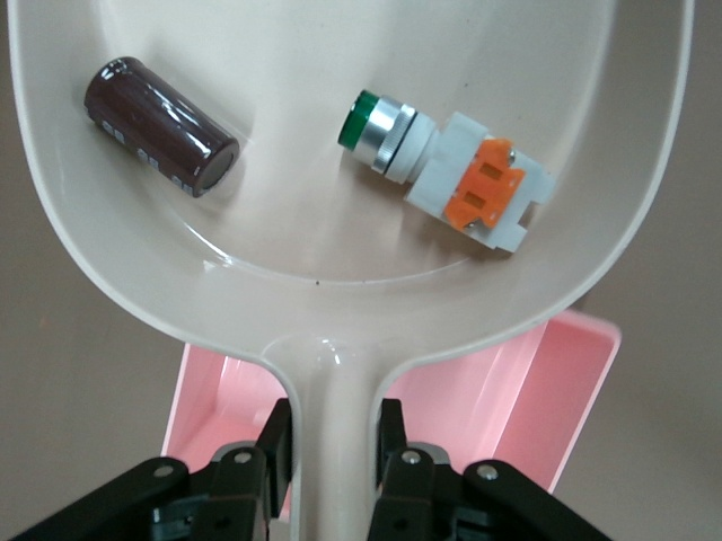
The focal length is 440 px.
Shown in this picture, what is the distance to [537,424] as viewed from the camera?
0.403m

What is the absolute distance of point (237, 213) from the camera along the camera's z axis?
177 mm

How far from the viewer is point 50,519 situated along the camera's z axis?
92mm

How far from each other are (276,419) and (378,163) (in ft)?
0.332

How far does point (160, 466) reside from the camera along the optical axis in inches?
4.33

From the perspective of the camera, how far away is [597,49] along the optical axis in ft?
0.538

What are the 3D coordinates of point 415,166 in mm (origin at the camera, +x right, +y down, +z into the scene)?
(20, -43, 173)

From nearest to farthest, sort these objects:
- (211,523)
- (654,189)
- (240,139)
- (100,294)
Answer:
1. (211,523)
2. (654,189)
3. (240,139)
4. (100,294)

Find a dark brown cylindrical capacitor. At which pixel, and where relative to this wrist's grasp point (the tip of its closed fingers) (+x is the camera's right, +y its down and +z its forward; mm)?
[161, 127], offset (-64, -116, -6)

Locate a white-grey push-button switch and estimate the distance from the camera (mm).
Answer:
(446, 170), 171 mm

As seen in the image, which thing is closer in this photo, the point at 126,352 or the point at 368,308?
the point at 368,308

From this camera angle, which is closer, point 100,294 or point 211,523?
point 211,523

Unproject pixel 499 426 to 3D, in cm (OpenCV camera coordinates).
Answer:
(14.1, 15.9, 45.6)

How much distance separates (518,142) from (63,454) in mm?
554

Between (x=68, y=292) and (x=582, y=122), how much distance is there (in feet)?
1.560

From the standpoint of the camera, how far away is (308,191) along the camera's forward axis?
0.584 feet

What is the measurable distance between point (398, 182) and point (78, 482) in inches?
20.71

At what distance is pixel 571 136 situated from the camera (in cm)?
17.2

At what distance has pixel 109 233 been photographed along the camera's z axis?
5.95 inches
